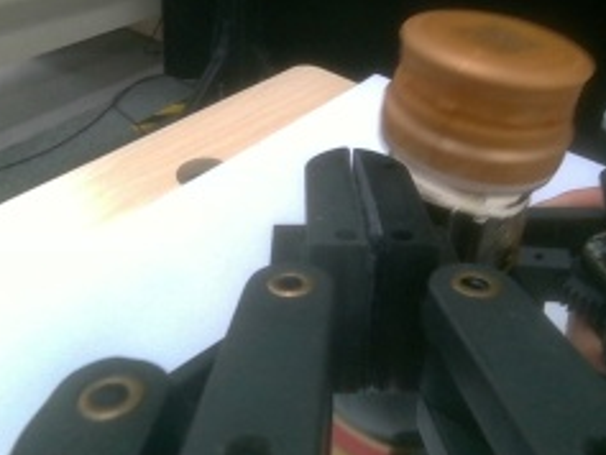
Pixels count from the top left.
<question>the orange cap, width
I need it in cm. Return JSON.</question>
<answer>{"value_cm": 3.9}</answer>
